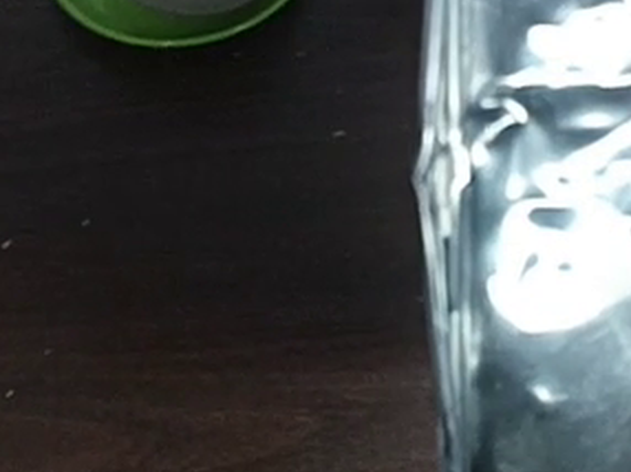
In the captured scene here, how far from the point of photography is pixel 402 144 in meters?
0.37

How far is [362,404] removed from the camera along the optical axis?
32.7 centimetres

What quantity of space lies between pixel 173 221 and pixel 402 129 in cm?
12.3

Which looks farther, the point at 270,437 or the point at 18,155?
the point at 18,155

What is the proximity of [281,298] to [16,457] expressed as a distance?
142 mm

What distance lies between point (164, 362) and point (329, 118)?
144mm

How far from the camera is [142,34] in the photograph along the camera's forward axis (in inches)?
13.92

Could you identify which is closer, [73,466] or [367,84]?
[73,466]

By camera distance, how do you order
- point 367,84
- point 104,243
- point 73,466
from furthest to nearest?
point 367,84
point 104,243
point 73,466

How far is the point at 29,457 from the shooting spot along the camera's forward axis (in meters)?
0.31

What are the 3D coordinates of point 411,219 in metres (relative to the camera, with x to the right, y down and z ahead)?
(0.046, -0.008, 0.355)

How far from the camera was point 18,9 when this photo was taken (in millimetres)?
372

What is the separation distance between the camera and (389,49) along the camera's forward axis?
38.3 centimetres

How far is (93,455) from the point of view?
1.019 ft

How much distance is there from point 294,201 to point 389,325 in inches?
2.88

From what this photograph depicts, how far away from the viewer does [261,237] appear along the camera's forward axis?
34.6 centimetres

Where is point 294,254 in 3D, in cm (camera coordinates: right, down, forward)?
(-1.0, 0.9, 34.5)

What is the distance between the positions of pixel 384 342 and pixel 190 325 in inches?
3.47

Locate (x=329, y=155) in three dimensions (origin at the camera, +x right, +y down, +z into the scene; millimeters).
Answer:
(7, -39, 361)

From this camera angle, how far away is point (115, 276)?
0.34 meters

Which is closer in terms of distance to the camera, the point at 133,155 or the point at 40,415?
the point at 40,415

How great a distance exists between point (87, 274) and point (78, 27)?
0.13 m

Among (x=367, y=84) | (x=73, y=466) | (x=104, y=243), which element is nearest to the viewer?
(x=73, y=466)
